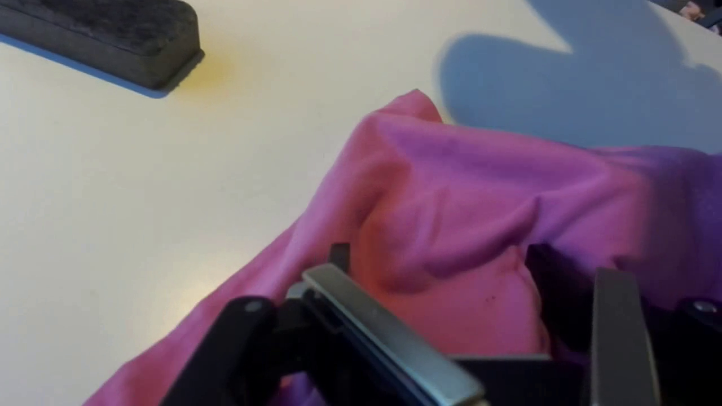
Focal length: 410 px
Measured in 3D, the distance from the point at 92,267 to the point at 375,47 is 22.0 centimeters.
The range offset of the point at 32,60 beyond the point at 209,344 is 14.2 centimeters.
The straight-line distance between the point at 417,25 and the point at 92,47 is 21.6 centimeters.
Measured from the camera, the point at 417,25 is 31.7 centimeters away.
In camera coordinates, the point at 375,47 has a depth of 29.4 centimeters.
Of the pair the point at 92,267 and the point at 92,47, the one farther out is the point at 92,47.
The point at 229,184 lies at a distance from the point at 209,344 of about 12.9 centimeters.
